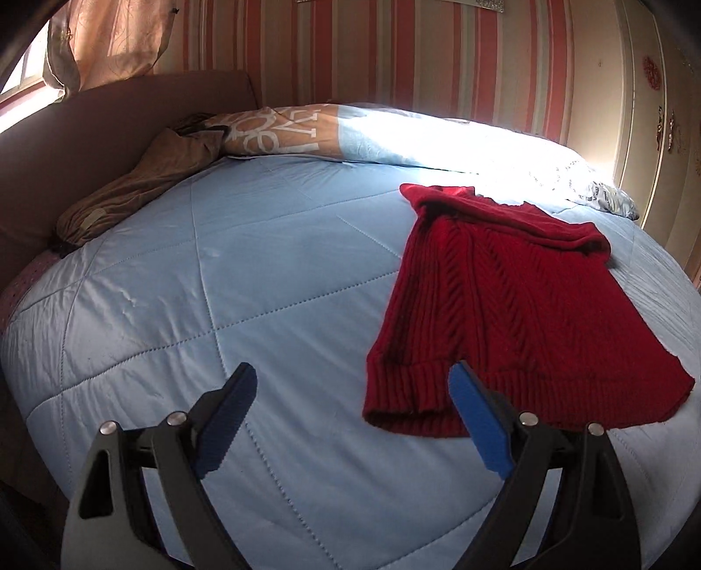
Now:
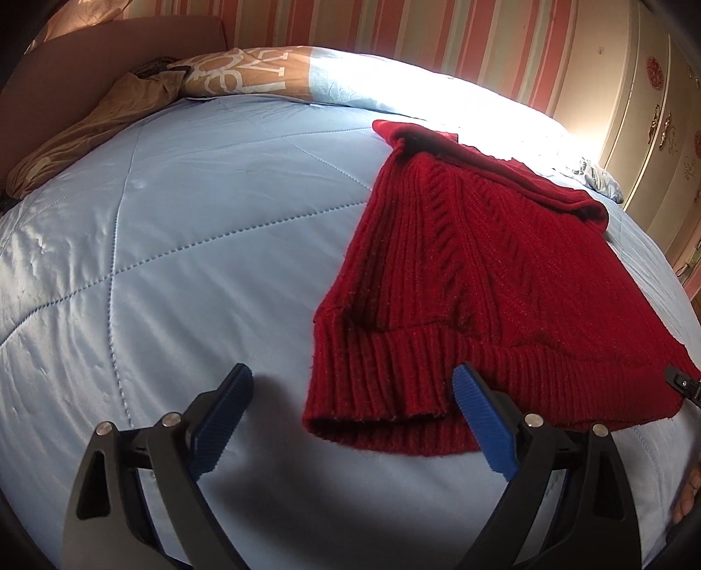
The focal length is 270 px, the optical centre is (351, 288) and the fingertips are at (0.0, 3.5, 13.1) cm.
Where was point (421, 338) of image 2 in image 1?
[431, 369]
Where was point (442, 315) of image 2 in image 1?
[445, 354]
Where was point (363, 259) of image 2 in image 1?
[396, 320]
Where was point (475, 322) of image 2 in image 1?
[468, 358]
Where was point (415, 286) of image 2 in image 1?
[429, 336]
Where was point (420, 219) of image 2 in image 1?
[437, 283]
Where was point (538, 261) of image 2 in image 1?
[531, 305]
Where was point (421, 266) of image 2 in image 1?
[434, 321]
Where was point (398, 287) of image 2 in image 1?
[418, 337]
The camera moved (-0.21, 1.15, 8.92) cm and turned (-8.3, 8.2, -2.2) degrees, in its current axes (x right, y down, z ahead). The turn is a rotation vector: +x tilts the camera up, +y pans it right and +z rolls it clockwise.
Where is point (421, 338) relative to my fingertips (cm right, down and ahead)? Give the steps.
Same point in image 1: (431, 369)
Lens distortion: too large to triangulate
Depth by eye ~ 12.3 cm
Right of the camera ~ 3.3 cm
Down from the camera ~ 2.4 cm
Offset = (right, down, depth) - fingertips = (3.3, 2.4, 12.3) - (0.0, 3.5, 13.1) = (3.3, -1.1, -0.8) cm
If I closed now, would that point be between the fingertips? maybe
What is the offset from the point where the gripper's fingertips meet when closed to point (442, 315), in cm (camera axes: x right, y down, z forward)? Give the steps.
Same point in image 1: (445, 354)
Lens distortion: too large to triangulate
Depth by eye ~ 13.8 cm
Right of the camera ~ 4.9 cm
Down from the camera ~ 1.4 cm
Offset = (right, down, depth) - fingertips = (4.9, 1.4, 13.8) - (0.0, 3.5, 13.1) = (4.9, -2.1, 0.7) cm
If I closed now, would that point be between the fingertips? no
